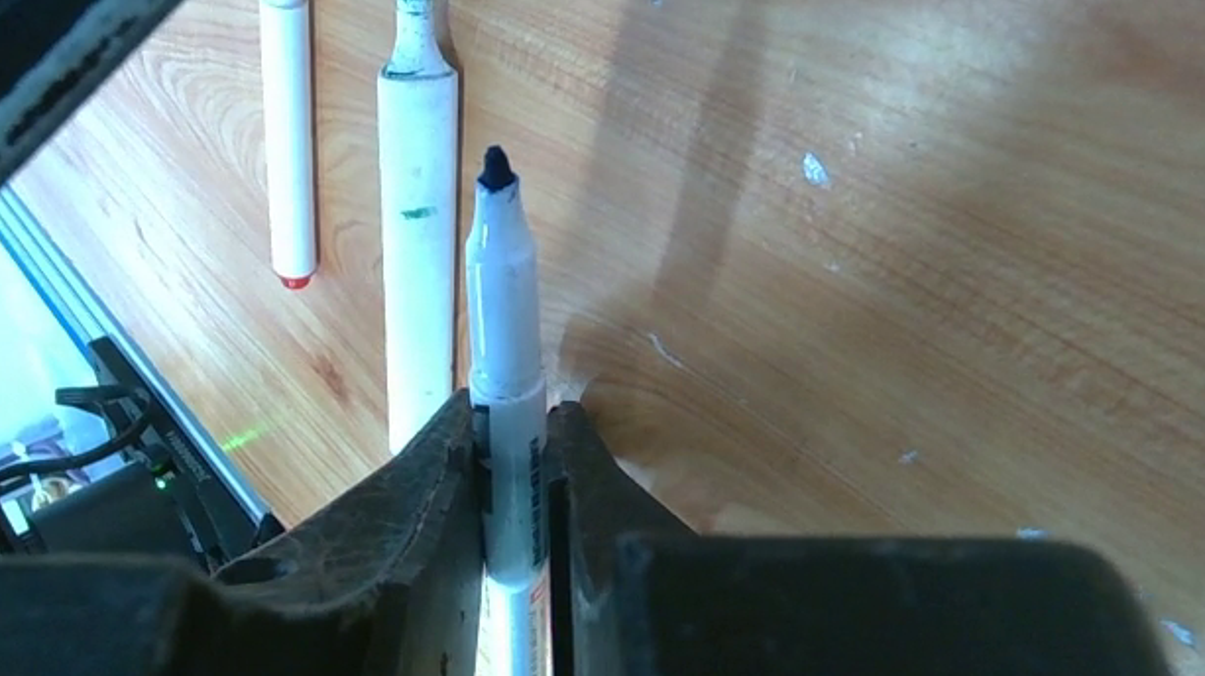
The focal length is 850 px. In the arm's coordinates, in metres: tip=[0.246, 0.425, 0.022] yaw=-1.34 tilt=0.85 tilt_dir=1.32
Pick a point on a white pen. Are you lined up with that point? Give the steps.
White pen: pixel (502, 301)
Spot straight below the gripper: (547, 390)
Error right in the picture ≈ 0.019 m (as if seen from straight overhead; perspective puts the point's pixel left of the landing spot)
Error up in the picture ≈ 0.037 m
Picture right, in the arm's axes = (cos(yaw), sin(yaw)) = (cos(-1.34), sin(-1.34)) = (0.229, -0.973)
Picture up, in the arm's axes = (-sin(yaw), cos(yaw)) = (0.973, 0.229)
Move = error right · picture right + error up · picture up = 0.019 · (0.229, -0.973) + 0.037 · (0.973, 0.229) = (0.040, -0.010) m
Target = tip + move = (0.246, 0.425) + (0.040, -0.010) = (0.286, 0.415) m
Length of the move = √(0.040² + (-0.010)²) = 0.041 m
Lined up (within 0.02 m)? 0.041 ≥ 0.02, so no
